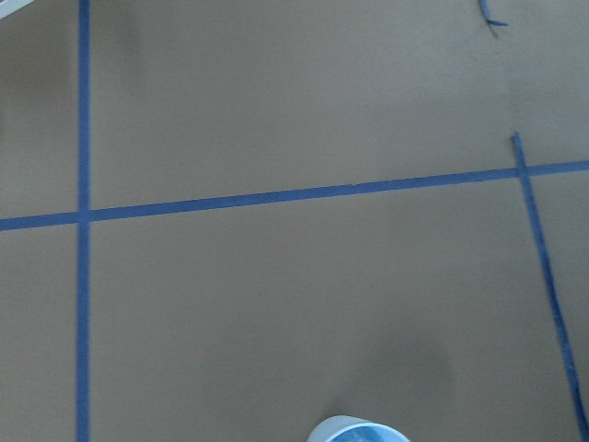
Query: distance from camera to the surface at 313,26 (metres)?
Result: 0.43 m.
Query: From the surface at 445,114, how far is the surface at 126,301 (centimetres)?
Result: 34 cm.
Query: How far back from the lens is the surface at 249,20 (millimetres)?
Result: 420 mm.
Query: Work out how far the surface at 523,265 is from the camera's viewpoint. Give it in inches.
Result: 15 in.
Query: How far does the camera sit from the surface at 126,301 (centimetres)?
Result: 35 cm.
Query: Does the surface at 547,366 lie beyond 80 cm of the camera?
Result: No.
